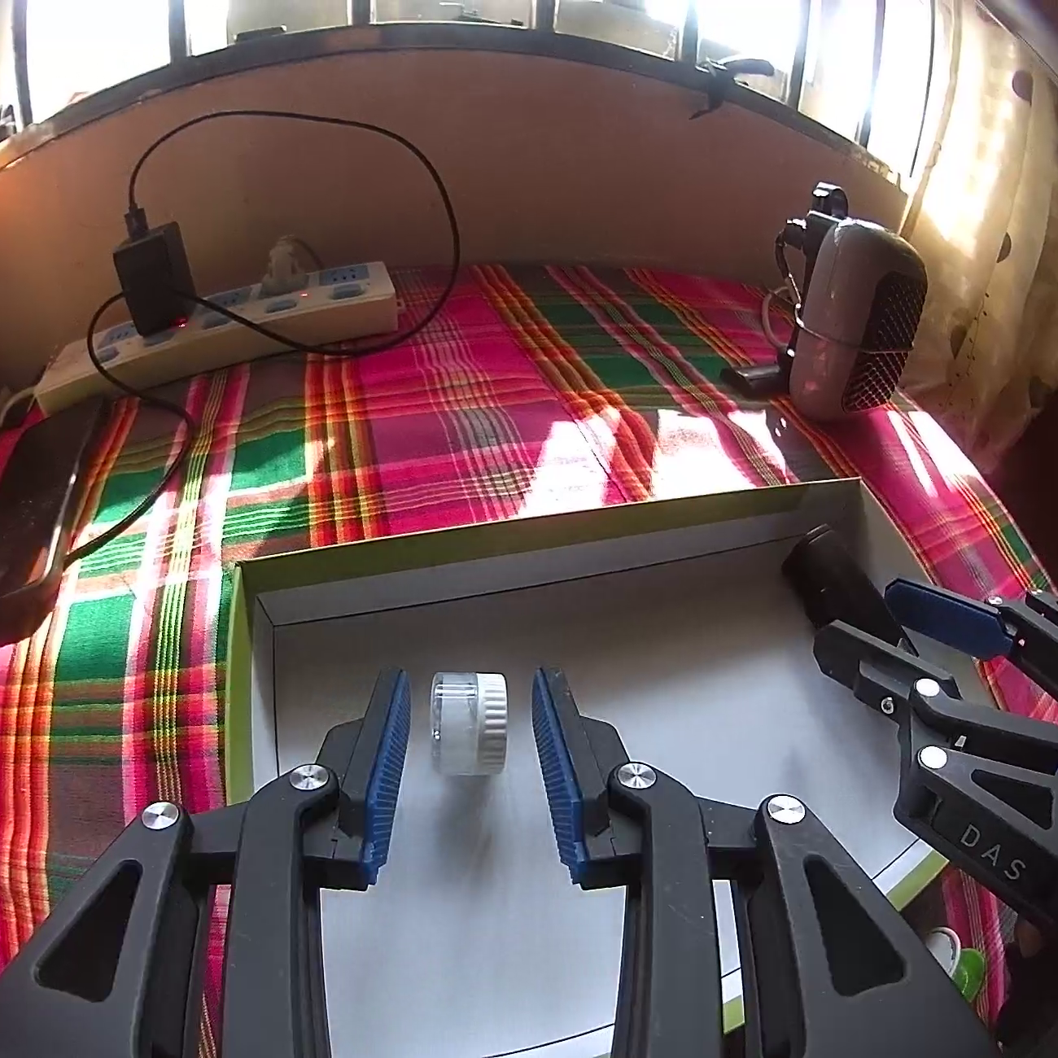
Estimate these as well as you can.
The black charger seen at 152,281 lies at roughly 23 cm from the camera.
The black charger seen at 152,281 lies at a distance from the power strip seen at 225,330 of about 7 cm.
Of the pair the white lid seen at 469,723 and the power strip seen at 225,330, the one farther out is the power strip.
